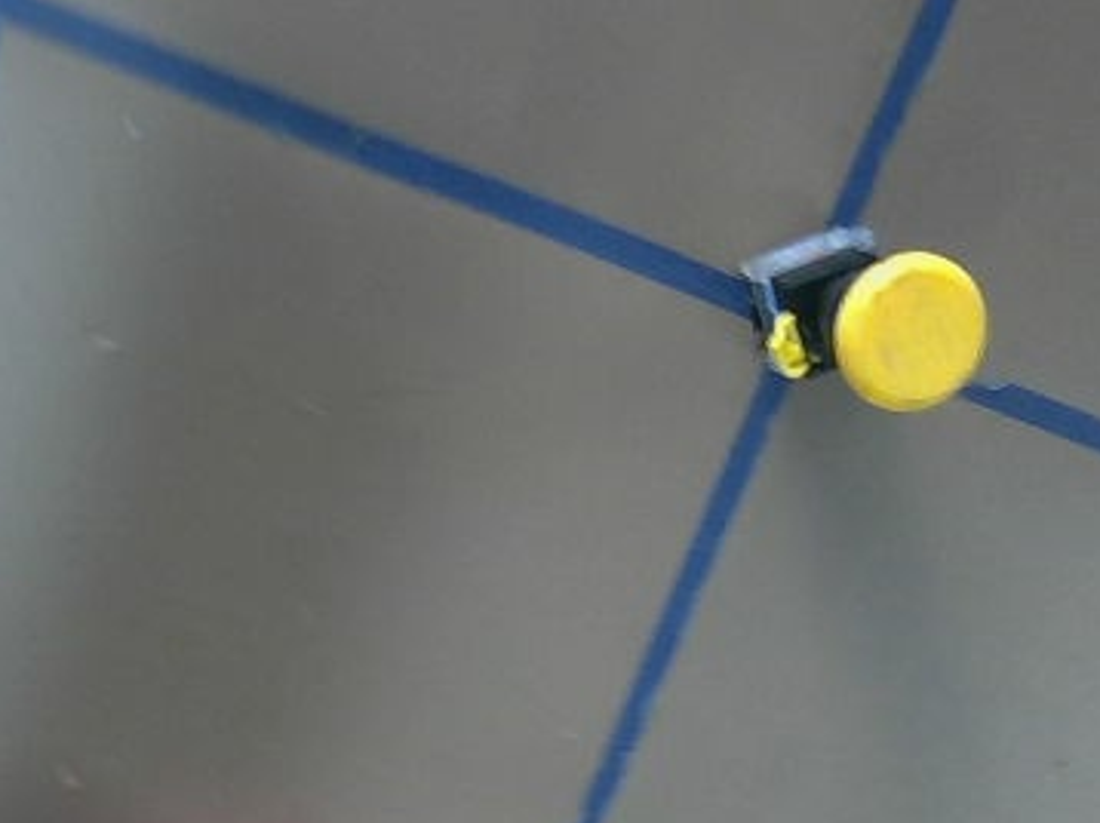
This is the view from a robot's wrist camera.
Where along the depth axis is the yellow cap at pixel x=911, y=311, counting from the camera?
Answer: 0.347 metres.
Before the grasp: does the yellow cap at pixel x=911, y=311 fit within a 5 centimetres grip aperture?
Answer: Yes.
